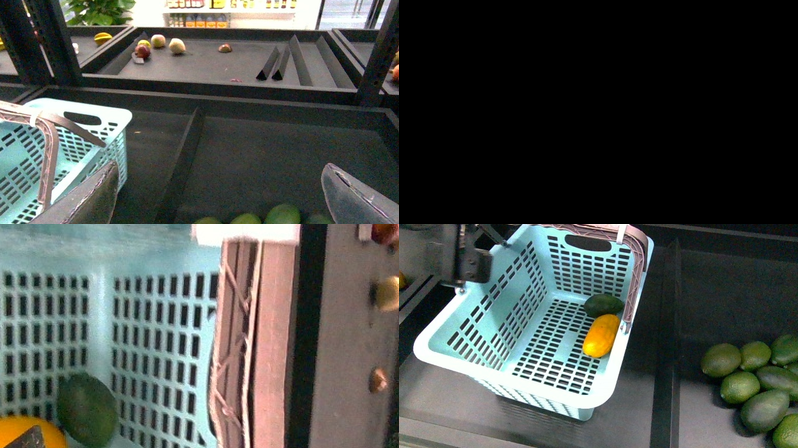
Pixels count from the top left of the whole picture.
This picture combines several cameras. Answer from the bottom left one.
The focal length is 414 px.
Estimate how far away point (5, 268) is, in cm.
36.6
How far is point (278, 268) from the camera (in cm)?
13.6
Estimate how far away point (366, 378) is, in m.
1.128
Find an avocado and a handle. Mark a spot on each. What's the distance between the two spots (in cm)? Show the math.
Avocado: at (86, 410), depth ≈ 40.2 cm
Handle: at (261, 366), depth ≈ 14.0 cm
Difference in the image plane ≈ 12.7 cm
Depth difference = 40.2 - 14.0 = 26.2 cm
Total distance = sqrt(difference in the image plane^2 + depth difference^2) = sqrt(12.7^2 + 26.2^2) = 29.1 cm
